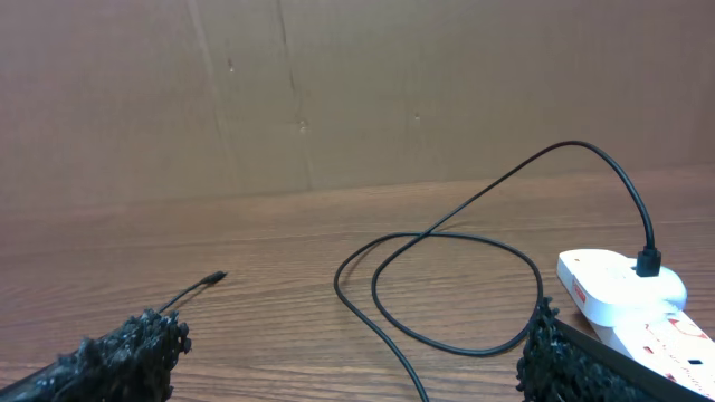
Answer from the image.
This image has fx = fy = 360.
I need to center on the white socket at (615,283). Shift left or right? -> Right
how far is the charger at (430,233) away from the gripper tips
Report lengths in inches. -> Approximately 15.7 inches
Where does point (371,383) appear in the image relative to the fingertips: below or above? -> Below
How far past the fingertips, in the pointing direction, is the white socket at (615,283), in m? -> Approximately 0.156 metres
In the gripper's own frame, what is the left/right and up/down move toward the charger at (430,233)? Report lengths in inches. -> 3.9 inches to the right, 6.7 inches down
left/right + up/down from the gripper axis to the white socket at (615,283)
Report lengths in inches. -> 7.9 inches to the right, 4.1 inches down
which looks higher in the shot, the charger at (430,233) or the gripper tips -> The charger at (430,233)
